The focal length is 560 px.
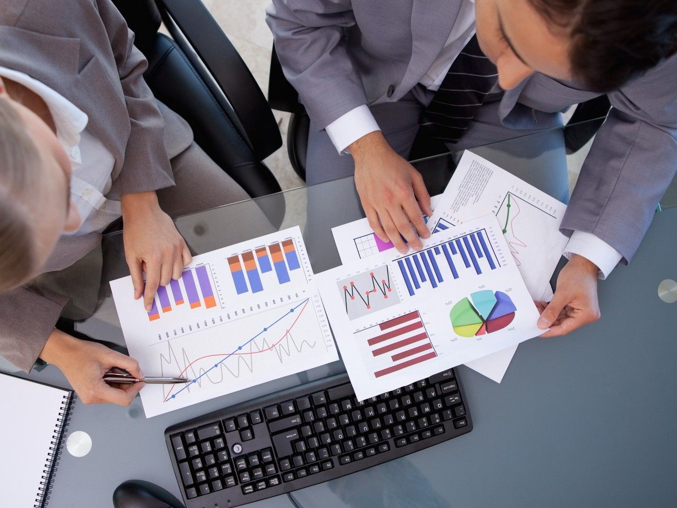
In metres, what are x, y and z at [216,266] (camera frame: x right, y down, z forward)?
(-0.19, 0.02, 0.88)

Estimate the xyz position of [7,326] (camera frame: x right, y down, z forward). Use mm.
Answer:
(-473, 104, 791)

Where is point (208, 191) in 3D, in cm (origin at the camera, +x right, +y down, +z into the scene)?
(-24, -12, 103)

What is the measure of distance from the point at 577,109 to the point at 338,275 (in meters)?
0.58

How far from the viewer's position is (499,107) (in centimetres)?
99

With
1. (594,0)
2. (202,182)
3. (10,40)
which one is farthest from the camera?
(202,182)

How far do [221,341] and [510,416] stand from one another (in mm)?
466

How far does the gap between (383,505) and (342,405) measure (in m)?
0.17

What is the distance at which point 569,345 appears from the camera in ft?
3.00

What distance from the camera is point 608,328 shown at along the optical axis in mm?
929

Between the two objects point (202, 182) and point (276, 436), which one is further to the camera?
point (202, 182)

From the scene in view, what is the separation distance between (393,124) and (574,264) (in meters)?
0.46

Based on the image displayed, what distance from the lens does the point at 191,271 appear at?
0.88 metres

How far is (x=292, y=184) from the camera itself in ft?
5.38

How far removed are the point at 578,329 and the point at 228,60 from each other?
72 centimetres

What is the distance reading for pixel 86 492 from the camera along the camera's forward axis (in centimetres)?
83

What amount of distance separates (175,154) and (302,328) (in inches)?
15.7

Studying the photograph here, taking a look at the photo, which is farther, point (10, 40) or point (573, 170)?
point (573, 170)

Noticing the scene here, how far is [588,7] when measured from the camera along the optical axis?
53 cm

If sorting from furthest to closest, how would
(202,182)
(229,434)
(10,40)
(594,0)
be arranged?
(202,182)
(229,434)
(10,40)
(594,0)

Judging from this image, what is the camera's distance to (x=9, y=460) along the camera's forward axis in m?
0.82

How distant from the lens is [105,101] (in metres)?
0.79

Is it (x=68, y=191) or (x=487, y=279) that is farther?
(x=487, y=279)
